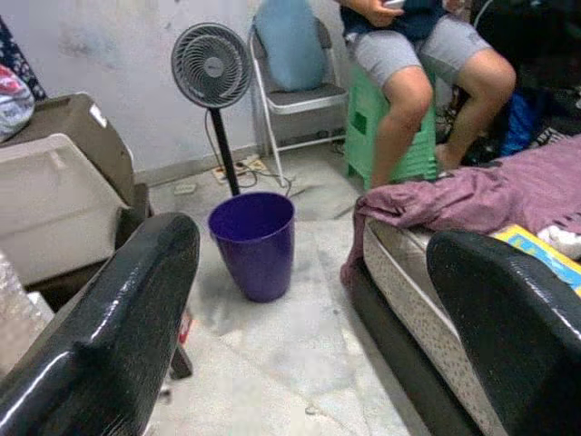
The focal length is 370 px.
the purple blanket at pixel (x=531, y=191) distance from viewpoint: 0.808 metres
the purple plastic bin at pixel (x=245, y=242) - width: 0.213 metres
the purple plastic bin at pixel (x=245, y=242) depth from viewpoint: 0.969 metres
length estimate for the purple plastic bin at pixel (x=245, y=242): 0.330 metres
